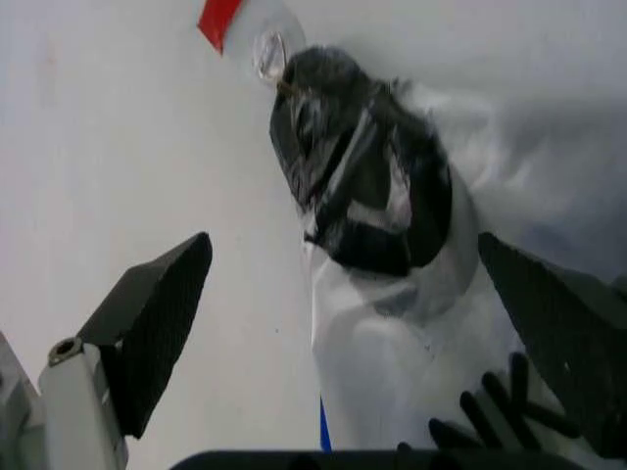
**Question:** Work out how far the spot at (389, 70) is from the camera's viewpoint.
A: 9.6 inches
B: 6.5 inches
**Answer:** B

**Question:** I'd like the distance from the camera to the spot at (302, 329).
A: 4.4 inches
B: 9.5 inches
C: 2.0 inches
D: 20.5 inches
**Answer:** B

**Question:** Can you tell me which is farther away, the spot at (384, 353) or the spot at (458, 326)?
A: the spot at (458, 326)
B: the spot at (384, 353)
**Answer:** B

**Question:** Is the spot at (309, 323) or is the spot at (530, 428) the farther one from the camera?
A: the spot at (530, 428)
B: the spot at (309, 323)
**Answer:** B

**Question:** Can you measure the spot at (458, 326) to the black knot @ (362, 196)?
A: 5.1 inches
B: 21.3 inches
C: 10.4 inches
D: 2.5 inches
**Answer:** D

